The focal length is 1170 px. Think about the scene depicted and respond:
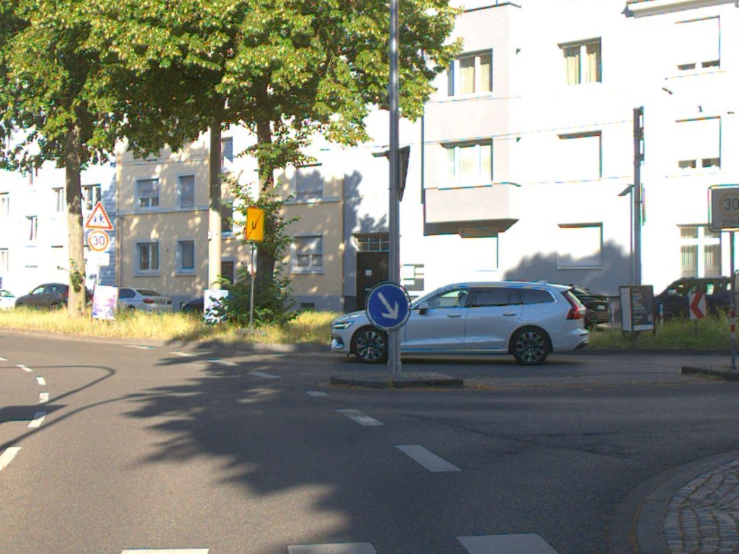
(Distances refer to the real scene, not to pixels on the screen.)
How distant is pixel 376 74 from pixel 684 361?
34.6ft

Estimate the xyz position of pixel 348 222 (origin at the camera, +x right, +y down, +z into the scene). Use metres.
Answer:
(-0.87, -2.16, 48.81)

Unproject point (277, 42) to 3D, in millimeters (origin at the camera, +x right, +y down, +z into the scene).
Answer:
(-2157, -5245, 27438)

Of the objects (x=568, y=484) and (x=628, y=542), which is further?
(x=568, y=484)

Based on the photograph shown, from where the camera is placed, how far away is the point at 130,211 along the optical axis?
57.3m

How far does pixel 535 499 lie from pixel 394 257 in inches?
1571

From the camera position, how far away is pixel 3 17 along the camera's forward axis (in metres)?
32.6

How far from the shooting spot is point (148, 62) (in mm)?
26225

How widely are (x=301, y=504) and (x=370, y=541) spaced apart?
1079mm

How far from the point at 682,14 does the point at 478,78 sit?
7836mm

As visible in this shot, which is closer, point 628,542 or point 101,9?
point 628,542

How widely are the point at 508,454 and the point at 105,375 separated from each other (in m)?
11.0

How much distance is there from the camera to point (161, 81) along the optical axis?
29.9 metres

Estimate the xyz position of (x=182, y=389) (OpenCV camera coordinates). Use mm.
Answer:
(-2637, 1510, 16462)

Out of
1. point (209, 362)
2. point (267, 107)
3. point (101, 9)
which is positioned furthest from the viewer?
point (267, 107)

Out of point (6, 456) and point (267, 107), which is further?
point (267, 107)

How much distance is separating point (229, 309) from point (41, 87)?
799 centimetres

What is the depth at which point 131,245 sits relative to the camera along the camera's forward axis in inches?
2258

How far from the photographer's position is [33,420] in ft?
41.0

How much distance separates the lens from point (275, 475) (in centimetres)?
924

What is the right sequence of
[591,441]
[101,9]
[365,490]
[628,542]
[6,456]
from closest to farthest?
1. [628,542]
2. [365,490]
3. [6,456]
4. [591,441]
5. [101,9]

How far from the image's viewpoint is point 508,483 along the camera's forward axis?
8620 millimetres

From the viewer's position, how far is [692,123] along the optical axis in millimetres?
40097
